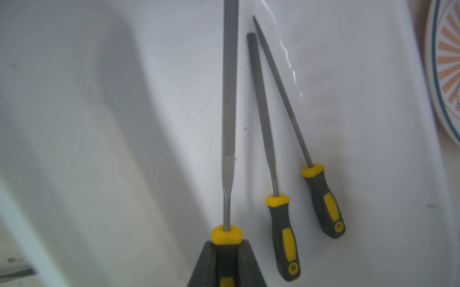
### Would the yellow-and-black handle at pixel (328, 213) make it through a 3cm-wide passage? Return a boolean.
true

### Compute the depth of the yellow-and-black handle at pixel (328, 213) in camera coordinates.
12.3cm

